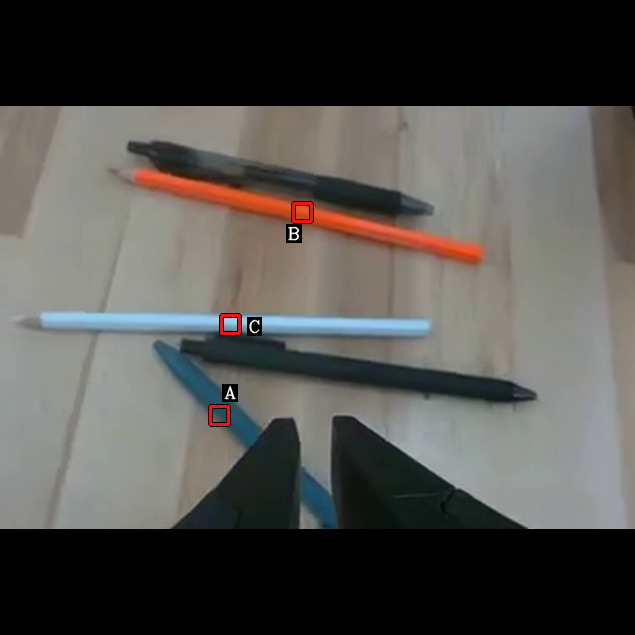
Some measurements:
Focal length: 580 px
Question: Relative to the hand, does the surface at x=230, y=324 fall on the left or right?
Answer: Left.

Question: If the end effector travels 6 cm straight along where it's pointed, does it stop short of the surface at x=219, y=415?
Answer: Yes.

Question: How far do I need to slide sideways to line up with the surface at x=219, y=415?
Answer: 2.6 cm left.

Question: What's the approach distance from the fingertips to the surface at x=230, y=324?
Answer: 13.2 cm.

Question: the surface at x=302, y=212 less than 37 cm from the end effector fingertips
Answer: Yes.

